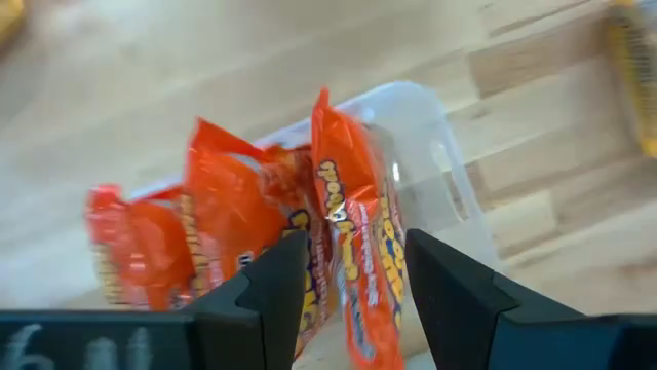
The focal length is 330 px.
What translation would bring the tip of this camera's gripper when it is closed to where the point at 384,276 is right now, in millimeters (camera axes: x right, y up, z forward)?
(16, -24, 52)

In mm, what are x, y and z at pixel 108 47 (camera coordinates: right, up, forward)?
(-169, 106, 250)

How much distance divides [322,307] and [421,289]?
0.100 metres

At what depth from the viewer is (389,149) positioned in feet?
0.870

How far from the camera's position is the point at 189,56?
25.3 centimetres

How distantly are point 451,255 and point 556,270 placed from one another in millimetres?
257

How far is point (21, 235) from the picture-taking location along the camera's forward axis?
258mm

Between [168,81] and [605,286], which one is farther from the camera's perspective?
[605,286]

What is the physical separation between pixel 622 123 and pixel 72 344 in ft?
1.199

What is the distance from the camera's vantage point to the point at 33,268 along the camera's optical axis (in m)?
0.260

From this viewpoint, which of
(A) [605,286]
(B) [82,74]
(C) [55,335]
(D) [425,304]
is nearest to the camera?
(C) [55,335]

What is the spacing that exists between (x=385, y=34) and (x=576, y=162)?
19.0 centimetres

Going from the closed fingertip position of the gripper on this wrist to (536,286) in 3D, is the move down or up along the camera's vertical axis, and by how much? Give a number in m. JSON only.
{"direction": "down", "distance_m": 0.064}

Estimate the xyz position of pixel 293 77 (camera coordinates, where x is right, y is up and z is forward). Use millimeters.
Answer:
(-29, 86, 258)

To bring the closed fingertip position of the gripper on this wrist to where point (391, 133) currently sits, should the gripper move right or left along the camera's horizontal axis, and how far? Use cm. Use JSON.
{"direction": "right", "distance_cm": 3.8}

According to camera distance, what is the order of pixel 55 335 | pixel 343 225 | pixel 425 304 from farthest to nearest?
pixel 343 225
pixel 425 304
pixel 55 335

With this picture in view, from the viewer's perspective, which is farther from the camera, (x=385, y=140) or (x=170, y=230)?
(x=385, y=140)

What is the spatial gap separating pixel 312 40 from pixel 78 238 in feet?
0.791

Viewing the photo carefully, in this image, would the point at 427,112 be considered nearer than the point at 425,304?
No

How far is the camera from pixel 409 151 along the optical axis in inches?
10.48

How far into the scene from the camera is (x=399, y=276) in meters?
0.179

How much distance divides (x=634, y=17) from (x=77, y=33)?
0.430m

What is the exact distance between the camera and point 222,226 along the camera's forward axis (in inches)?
6.18

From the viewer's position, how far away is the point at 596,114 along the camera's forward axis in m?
0.271

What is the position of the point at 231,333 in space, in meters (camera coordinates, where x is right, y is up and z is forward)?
(-0.013, -0.019, 0.042)

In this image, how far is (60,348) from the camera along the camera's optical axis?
0.036 metres

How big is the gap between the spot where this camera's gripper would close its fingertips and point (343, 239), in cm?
4.3
